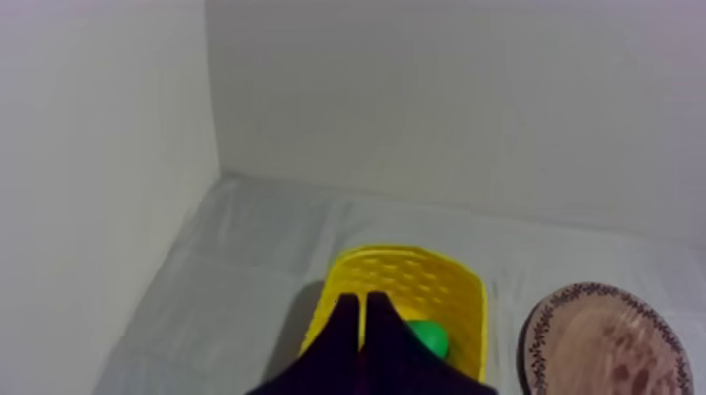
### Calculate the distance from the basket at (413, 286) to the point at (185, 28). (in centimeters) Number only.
52.1

